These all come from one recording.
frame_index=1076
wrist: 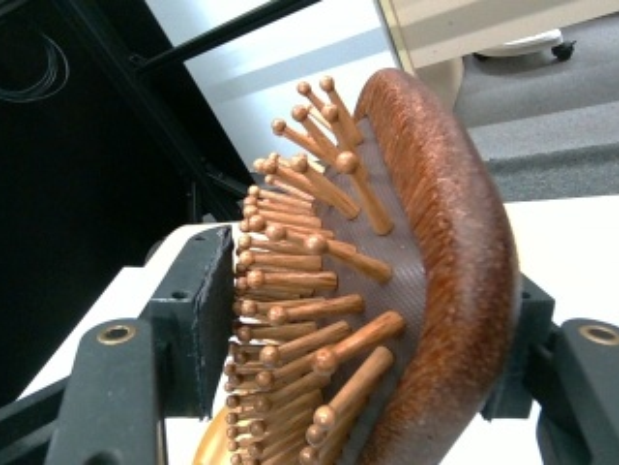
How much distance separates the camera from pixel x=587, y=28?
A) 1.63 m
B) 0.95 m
A) 1.63 m
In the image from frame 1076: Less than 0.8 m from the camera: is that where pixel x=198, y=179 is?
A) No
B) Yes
A) No
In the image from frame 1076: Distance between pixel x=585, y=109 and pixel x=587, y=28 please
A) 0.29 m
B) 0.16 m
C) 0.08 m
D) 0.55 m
D) 0.55 m
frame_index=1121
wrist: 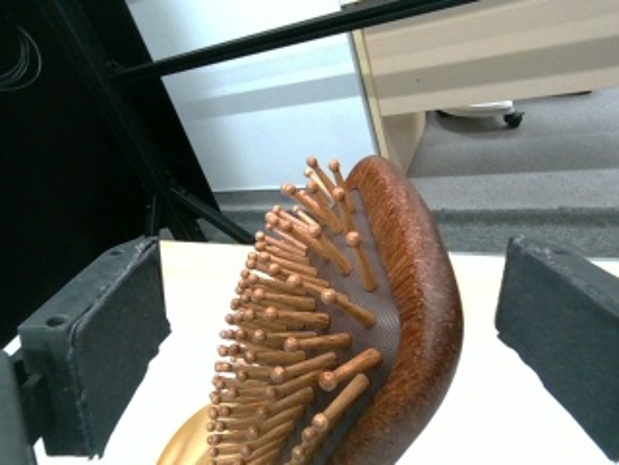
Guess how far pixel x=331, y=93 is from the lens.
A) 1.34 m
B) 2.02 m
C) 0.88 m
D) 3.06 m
A) 1.34 m
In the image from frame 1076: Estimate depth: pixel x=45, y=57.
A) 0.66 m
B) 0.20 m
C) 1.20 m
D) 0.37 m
C) 1.20 m
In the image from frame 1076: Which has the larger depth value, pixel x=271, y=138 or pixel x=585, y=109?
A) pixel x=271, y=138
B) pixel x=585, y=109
A) pixel x=271, y=138
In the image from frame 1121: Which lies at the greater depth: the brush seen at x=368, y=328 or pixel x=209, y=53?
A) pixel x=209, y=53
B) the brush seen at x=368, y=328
A) pixel x=209, y=53
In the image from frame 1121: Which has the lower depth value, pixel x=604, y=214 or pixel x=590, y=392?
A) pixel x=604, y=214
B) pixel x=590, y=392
B) pixel x=590, y=392
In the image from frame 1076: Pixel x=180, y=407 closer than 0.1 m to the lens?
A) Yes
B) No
A) Yes
